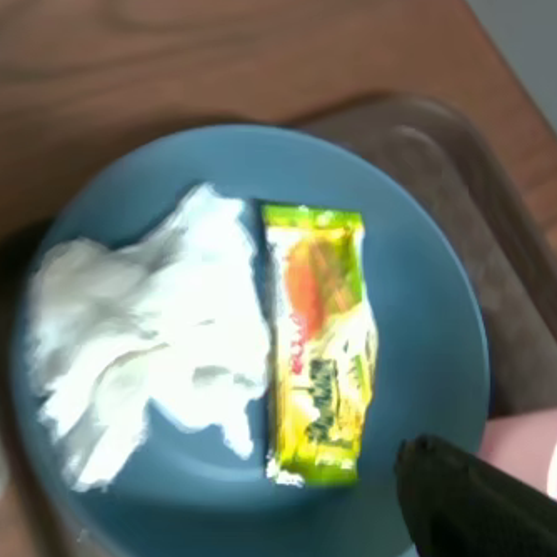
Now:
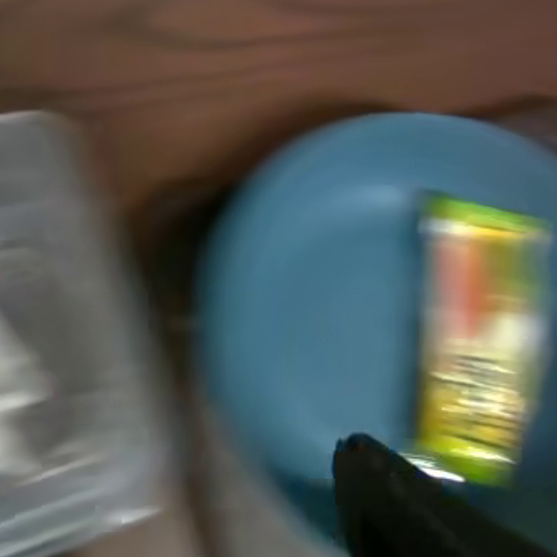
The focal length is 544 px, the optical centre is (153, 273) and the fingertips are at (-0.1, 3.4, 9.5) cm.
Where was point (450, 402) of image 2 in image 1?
[299, 409]
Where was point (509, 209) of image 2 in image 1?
[330, 206]
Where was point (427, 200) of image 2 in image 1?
[258, 209]
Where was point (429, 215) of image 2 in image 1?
[263, 226]
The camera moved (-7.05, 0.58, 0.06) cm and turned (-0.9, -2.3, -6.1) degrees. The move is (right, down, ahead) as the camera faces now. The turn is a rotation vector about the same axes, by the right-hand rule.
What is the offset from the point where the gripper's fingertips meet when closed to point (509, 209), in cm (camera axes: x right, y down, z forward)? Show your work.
Match in image 1: (330, 206)
Lens distortion: small
With the camera's turn undone = (330, 206) rotated by (0.9, 2.3, 6.1) degrees = (362, 217)
Shift in x = 362 - 509 = -147 px
Pixels from centre = 362 - 153 = 209 px
Depth = (focal length * move right - pixels from centre * move ahead) / shift = (544 * (-7.05) - 209 * 0.06) / (-147) = (-3835.2 - 12.54) / (-147) = -3847.74 / (-147) = 26.2 cm
Right of the camera ≈ 17.4 cm
Down from the camera ≈ -3.1 cm
Offset = (right, down, depth) - fingertips = (17.4, -3.1, 26.2) - (-0.1, 3.4, 9.5) = (17.5, -6.5, 16.7) cm
Would closing now pinch that exact spot? no
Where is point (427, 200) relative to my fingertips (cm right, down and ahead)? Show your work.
Match in image 1: (258, 209)
Lens distortion: small
With the camera's turn undone = (258, 209) rotated by (0.9, 2.3, 6.1) degrees = (288, 213)
Shift in x = 288 - 427 = -139 px
Pixels from centre = 288 - 153 = 135 px
Depth = (focal length * move right - pixels from centre * move ahead) / shift = (544 * (-7.05) - 135 * 0.06) / (-139) = (-3835.2 - 8.1) / (-139) = -3843.3 / (-139) = 27.6 cm
Right of the camera = (x - centre x) * depth / focal length = (427 - 153) * 27.6 / 544 = 13.9 cm
Down from the camera = (y - centre y) * depth / focal length = (200 - 273) * 27.6 / 544 = -3.7 cm
Offset = (right, down, depth) - fingertips = (13.9, -3.7, 27.6) - (-0.1, 3.4, 9.5) = (14.0, -7.1, 18.1) cm
Would closing now pinch that exact spot? no
